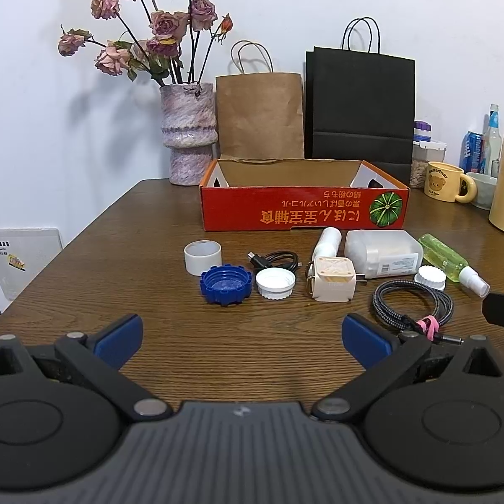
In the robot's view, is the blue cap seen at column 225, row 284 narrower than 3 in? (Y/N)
Y
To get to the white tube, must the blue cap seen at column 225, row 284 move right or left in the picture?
Right
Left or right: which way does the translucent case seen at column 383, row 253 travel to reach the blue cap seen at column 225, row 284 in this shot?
Left
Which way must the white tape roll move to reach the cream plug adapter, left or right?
Right
